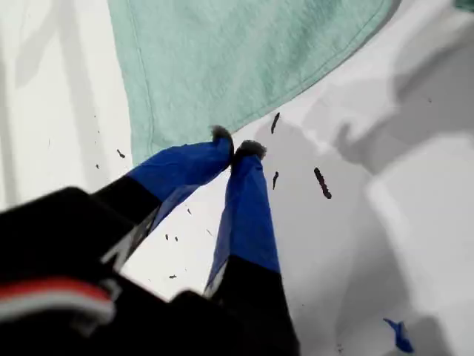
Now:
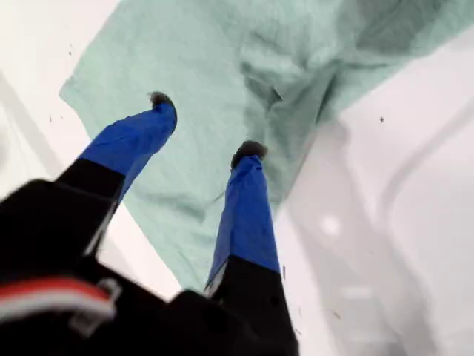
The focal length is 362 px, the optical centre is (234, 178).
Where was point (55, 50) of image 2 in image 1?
out of view
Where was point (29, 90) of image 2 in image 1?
out of view
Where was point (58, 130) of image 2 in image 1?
out of view
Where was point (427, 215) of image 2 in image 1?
out of view
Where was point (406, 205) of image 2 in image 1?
out of view
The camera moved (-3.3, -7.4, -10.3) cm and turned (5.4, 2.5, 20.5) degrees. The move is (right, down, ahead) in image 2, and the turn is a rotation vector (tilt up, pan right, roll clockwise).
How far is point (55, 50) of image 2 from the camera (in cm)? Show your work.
In image 1: out of view, so can't triangulate
Depth by eye: about 35.6 cm
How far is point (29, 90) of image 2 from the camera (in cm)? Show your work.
In image 1: out of view, so can't triangulate
Depth by eye: about 39.7 cm
